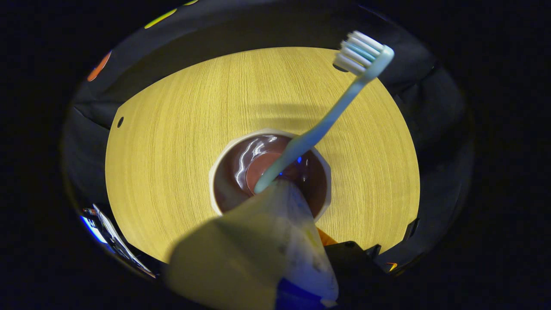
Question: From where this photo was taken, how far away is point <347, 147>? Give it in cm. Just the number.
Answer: 27.2

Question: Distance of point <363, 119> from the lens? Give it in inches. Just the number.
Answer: 11.3

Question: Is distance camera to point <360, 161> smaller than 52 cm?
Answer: yes

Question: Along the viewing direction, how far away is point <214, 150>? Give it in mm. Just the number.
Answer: 293

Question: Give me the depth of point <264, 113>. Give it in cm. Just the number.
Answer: 29.5

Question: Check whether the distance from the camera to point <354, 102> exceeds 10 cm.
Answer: yes

